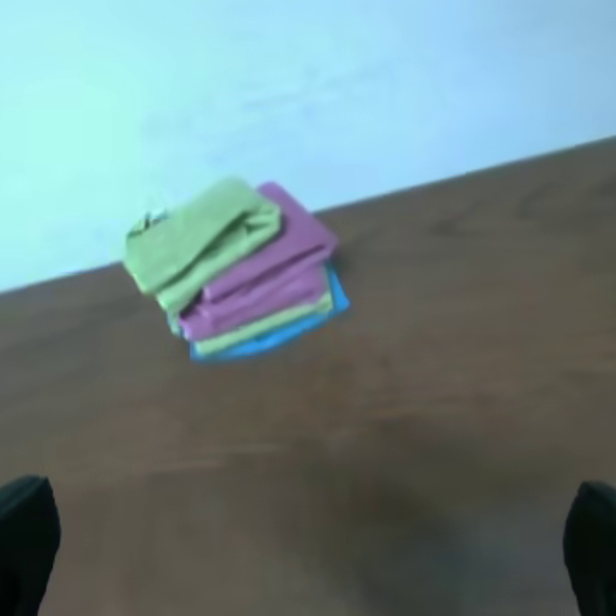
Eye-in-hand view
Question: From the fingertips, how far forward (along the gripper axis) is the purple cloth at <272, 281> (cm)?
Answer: Something like 42.2 centimeters.

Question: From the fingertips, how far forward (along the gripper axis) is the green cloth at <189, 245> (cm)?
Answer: Something like 41.6 centimeters.

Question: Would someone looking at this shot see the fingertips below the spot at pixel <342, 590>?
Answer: No.

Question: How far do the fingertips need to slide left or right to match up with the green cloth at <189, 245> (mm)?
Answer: 107 millimeters to the left, approximately.

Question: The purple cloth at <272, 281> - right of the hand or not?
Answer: no

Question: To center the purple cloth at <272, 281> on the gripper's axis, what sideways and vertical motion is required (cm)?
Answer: It's 3.1 centimeters to the left and 14.1 centimeters down.

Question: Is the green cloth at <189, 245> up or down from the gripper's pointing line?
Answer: In the gripper's frame, pointing straight at the green cloth at <189, 245> requires the gripper to move down.

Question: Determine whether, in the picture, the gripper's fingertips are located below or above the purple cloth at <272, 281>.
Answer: The gripper's fingertips appear below the purple cloth at <272, 281> in the picture.

